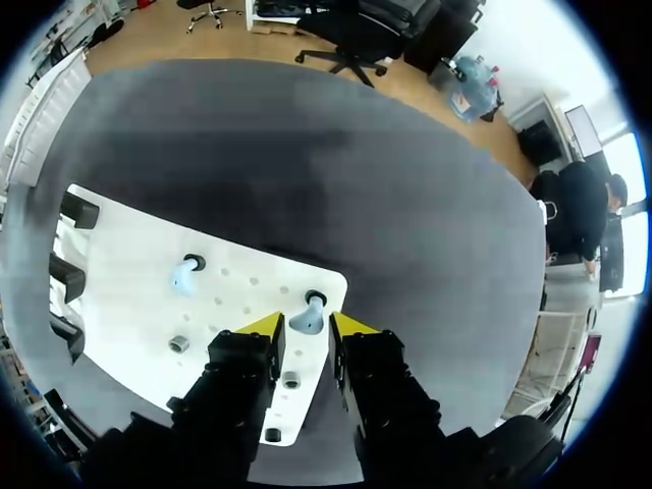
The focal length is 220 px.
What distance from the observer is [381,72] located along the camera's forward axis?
1.098 m

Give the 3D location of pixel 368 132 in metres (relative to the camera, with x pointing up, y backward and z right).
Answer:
(0.091, -0.168, 0.047)

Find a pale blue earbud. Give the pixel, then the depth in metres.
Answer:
[306, 321], 0.098 metres

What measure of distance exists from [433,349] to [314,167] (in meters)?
0.185

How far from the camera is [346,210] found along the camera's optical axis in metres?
0.154

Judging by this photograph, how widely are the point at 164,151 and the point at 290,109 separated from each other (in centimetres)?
11.5

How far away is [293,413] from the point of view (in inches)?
4.76

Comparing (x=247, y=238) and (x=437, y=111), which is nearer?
(x=247, y=238)

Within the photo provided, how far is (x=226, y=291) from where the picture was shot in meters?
0.128

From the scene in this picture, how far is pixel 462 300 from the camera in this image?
0.529 ft

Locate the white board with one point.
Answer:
(131, 296)

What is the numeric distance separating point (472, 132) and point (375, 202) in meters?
1.774

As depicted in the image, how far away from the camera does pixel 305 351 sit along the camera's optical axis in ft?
0.426

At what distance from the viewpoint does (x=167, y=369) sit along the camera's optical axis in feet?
0.363

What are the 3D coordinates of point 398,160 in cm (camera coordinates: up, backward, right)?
(6.7, -16.9, 7.4)

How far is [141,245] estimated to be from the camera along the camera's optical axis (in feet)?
0.398

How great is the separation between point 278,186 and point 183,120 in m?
0.113

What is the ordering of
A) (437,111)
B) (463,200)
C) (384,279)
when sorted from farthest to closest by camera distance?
(437,111) > (463,200) > (384,279)

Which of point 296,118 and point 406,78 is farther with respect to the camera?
point 406,78
